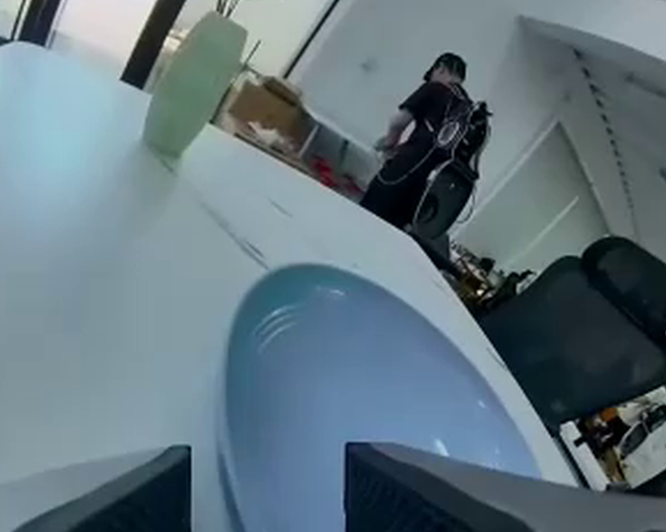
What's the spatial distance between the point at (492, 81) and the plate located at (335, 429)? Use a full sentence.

A straight line from the point at (492, 81) to the plate located at (335, 429) would be 3.35 metres long.

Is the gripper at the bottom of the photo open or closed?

It is open.

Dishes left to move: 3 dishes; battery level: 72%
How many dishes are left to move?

3 dishes

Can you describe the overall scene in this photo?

A tilted view shows a white table with a shallow, pale blue dish near the gripper and a light green vase-like object farther back. Behind the table, a person in dark clothes and a cap stands with cables and equipment on their back. A dark chair is on the right, and the room has pale walls and a sloping ceiling.

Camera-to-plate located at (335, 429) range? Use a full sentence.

The camera is separated from the plate located at (335, 429) by 0.17 metres.

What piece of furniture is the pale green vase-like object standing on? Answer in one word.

Table

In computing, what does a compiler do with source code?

Translates it into lower-level code, such as machine code

